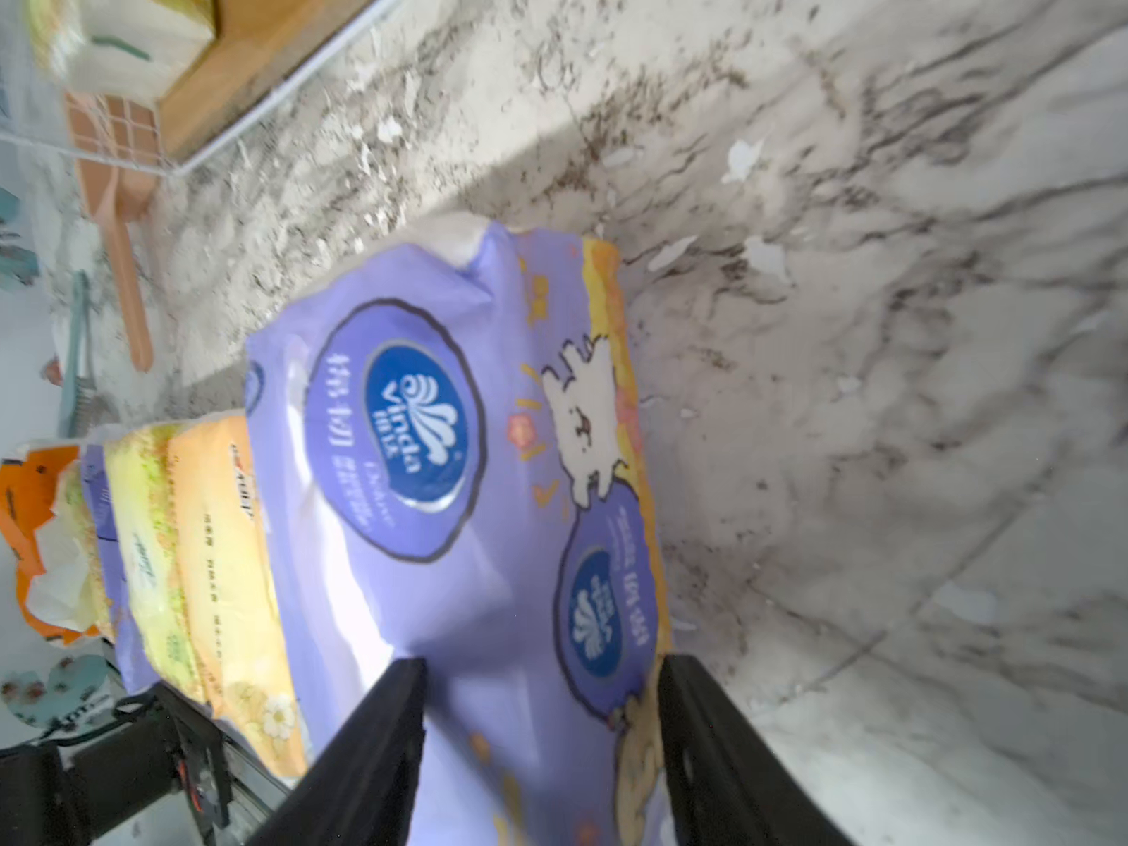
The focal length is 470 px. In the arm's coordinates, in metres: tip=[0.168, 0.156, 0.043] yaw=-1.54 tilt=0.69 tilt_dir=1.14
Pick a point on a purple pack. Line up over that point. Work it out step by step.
Purple pack: at (439, 389)
Where the gripper would land: (533, 690)
Gap right in the image ≈ -0.010 m
Gap up in the image ≈ 0.057 m
Image right, in the arm's axes = (cos(yaw), sin(yaw)) = (cos(-1.54), sin(-1.54)) = (0.031, -1.000)
Image up, in the arm's axes = (-sin(yaw), cos(yaw)) = (1.000, 0.031)
Move = gap right × image right + gap up × image up = -0.010 × (0.031, -1.000) + 0.057 × (1.000, 0.031) = (0.057, 0.012) m
Goal = tip + move = (0.168, 0.156) + (0.057, 0.012) = (0.225, 0.168) m
Length of the move = √(0.057² + 0.012²) = 0.058 m
Lined up before the move (within 0.02 m)? 0.058 ≥ 0.02, so no
